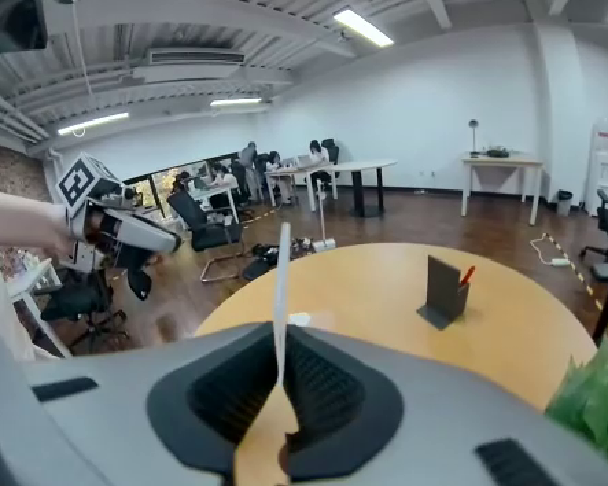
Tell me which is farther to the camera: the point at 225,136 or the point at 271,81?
the point at 225,136

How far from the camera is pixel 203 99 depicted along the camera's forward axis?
13.161 ft

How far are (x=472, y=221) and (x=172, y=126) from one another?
244.56 inches

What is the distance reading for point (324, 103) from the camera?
3.917 meters

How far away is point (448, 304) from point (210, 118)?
6014mm

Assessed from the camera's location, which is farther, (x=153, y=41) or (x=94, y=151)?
(x=94, y=151)

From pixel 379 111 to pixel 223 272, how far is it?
149.01 inches

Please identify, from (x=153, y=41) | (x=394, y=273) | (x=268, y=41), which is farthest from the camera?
(x=268, y=41)

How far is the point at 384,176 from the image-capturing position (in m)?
3.899

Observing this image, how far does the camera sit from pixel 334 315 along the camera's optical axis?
0.549 metres

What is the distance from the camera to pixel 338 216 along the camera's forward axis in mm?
3301

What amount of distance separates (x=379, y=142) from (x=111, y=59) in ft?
15.224

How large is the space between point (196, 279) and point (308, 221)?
1907 mm

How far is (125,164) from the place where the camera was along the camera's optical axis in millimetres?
3533

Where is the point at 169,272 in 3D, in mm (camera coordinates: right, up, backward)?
(-1796, -444, -2459)

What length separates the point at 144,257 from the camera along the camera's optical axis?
26.1 cm

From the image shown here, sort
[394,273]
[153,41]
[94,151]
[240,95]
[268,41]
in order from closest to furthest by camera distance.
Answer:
1. [394,273]
2. [153,41]
3. [268,41]
4. [94,151]
5. [240,95]

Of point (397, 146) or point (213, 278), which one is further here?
point (397, 146)

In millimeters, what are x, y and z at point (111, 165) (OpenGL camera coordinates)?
(-4360, 1655, -3316)

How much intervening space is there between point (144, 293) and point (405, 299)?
194.8cm

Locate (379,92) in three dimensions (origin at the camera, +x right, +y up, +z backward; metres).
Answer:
(1.460, 2.690, -3.118)

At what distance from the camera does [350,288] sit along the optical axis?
0.633m

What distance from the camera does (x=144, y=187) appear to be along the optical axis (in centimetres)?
408.3
